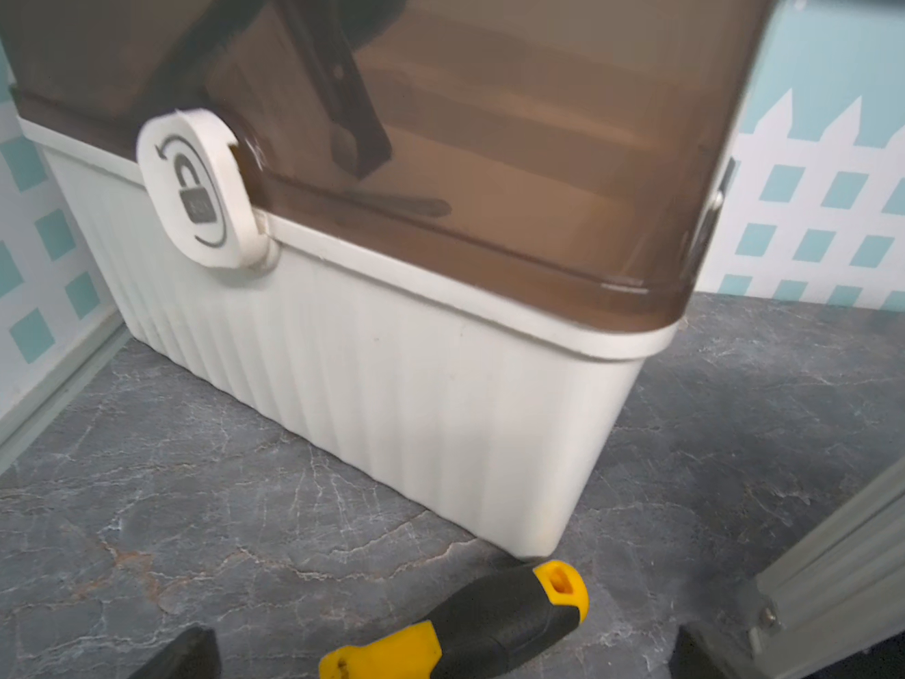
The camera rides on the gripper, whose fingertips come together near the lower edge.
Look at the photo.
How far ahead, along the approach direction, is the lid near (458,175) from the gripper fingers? About 0.083 metres along the axis.
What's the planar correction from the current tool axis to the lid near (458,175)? Shift 0.004 metres right and 0.081 metres up.
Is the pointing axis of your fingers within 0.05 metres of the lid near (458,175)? nope
